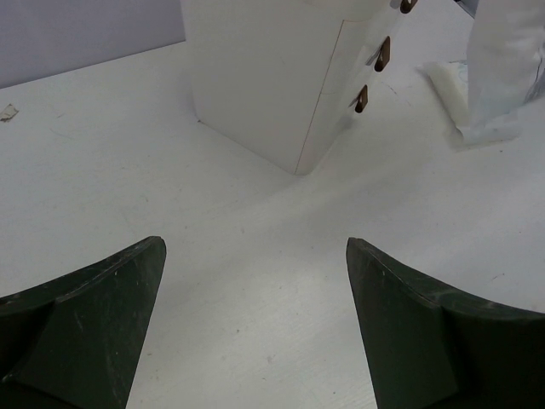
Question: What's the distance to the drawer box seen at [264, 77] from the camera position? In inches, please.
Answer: Roughly 13.4 inches from the viewpoint.

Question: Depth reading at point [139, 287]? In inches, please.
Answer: Point [139, 287] sits about 4.8 inches away.

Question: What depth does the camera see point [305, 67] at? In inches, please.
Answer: 11.9 inches.

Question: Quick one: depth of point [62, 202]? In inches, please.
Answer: Close to 16.3 inches.

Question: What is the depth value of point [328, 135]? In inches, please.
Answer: Depth: 16.0 inches.

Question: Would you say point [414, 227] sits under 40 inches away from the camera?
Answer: yes

